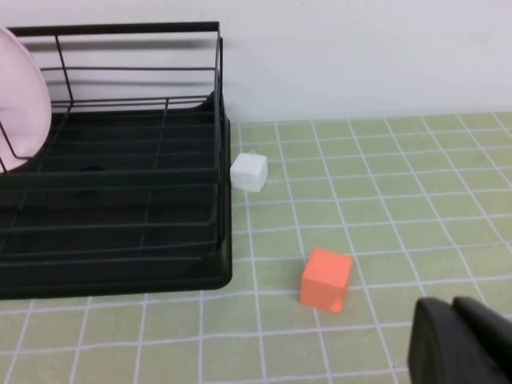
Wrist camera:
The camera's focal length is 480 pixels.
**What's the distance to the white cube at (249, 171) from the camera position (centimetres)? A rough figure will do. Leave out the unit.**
51

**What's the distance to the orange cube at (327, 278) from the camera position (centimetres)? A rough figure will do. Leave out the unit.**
38

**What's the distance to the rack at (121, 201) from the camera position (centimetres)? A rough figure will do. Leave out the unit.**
48

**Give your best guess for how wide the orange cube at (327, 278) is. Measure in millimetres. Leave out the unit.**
36

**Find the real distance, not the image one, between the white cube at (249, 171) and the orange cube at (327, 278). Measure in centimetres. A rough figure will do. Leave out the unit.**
17

